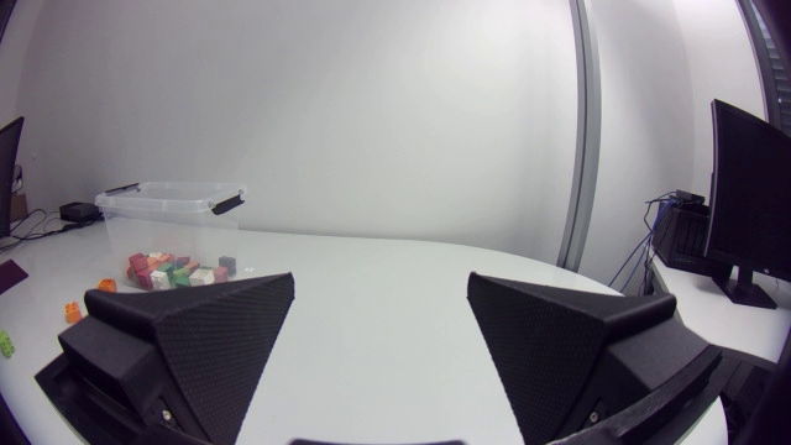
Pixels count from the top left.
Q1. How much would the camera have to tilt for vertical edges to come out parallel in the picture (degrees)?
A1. about 15 deg

